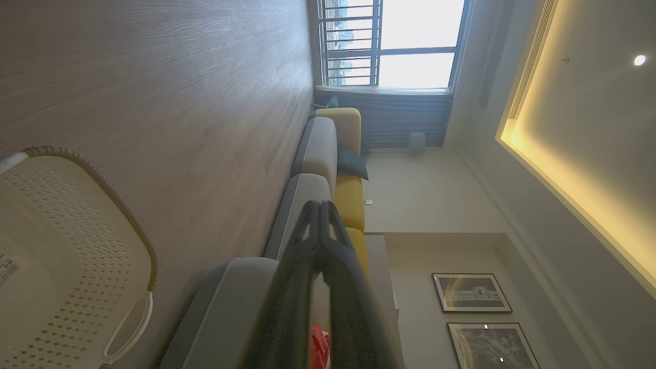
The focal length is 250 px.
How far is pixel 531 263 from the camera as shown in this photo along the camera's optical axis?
2323 mm

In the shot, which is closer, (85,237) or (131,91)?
(85,237)

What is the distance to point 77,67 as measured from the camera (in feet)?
1.482

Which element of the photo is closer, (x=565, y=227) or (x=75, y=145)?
(x=75, y=145)

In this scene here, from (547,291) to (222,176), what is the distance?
2777 mm

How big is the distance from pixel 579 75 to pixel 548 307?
228.5cm

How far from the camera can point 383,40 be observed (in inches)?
140.78

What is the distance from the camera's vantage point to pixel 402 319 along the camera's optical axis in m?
2.208

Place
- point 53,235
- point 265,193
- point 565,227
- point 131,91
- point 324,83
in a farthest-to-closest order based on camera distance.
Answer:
1. point 324,83
2. point 565,227
3. point 265,193
4. point 131,91
5. point 53,235

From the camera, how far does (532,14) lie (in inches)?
102.05

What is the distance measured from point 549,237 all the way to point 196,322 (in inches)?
119.44

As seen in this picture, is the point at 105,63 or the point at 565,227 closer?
the point at 105,63

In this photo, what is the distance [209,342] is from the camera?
60.4 cm

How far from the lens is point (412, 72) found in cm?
375.7

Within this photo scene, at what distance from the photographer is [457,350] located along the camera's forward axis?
1990 mm

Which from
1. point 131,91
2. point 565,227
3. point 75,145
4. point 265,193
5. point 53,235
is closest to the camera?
point 53,235

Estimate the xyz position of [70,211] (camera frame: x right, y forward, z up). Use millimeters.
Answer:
(-398, 376, -53)

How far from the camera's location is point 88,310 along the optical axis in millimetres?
400

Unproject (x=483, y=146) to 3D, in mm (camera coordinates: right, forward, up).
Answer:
(2149, 3395, 427)

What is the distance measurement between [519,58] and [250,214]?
10.999ft

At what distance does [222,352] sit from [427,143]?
4.013 m

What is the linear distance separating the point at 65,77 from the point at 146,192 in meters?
0.291

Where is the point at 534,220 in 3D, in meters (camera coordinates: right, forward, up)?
(2.160, 2.535, -0.442)
